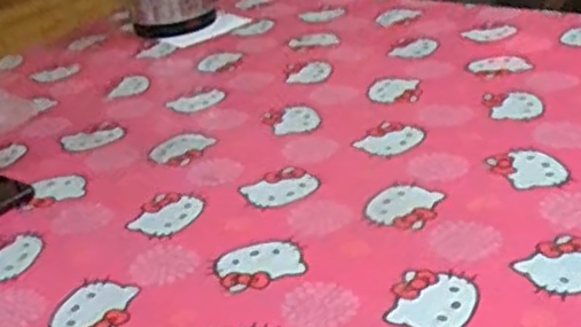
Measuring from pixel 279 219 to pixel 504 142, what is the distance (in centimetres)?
27.6

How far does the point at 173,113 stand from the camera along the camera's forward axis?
1.07 meters

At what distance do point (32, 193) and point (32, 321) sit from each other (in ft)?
0.81

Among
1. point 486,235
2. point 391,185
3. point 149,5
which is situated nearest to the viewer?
point 486,235

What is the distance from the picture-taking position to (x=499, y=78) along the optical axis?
1.04 meters

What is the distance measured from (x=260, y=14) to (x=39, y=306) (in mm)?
834

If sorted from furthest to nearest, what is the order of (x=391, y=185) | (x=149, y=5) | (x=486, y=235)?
(x=149, y=5), (x=391, y=185), (x=486, y=235)

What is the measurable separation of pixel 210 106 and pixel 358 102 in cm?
21.2

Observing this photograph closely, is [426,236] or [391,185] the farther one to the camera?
[391,185]

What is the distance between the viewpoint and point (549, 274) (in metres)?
0.66

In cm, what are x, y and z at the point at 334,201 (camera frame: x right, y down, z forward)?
(4.6, 4.0, 81.6)

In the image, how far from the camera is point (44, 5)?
5.629ft

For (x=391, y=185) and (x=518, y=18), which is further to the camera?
(x=518, y=18)

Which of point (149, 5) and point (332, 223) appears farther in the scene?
point (149, 5)

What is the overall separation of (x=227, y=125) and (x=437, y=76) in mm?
297

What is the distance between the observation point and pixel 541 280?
0.65 meters

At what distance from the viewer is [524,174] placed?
0.81m

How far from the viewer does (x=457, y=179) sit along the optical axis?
81.8 cm

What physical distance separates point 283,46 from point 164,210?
0.51 metres

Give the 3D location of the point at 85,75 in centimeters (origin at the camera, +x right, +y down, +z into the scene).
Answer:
(-32.7, -14.1, 126.2)

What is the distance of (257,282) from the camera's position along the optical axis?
0.71m

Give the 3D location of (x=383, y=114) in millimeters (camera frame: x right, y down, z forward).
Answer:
(117, -62, 982)

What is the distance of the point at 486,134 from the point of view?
89.8 cm
